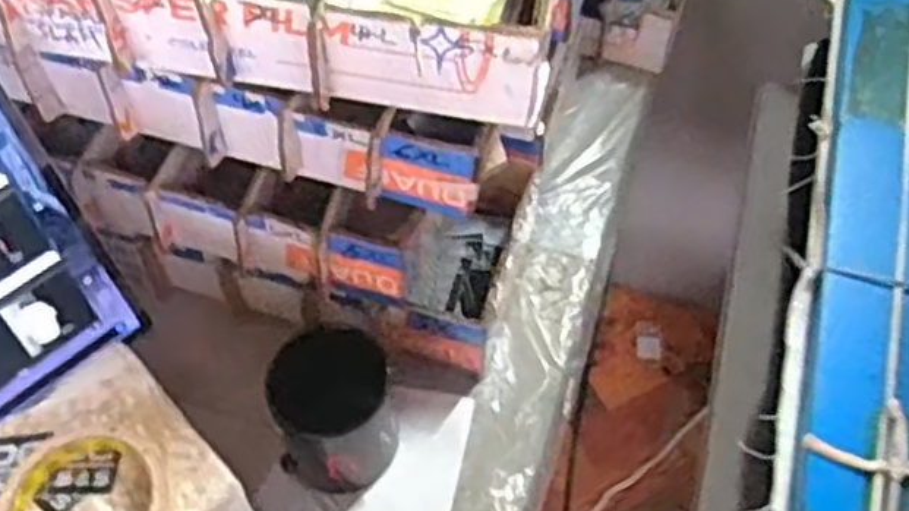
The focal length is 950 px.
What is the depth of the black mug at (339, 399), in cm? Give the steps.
Edge pixels: (331, 324), (331, 494)
Actual span ~ 11.4 cm
Span in the image = 494 - 324 = 170 px
Distance = focal length * actual span / span in the image = 950 * 11.4 / 170 = 63.7 cm
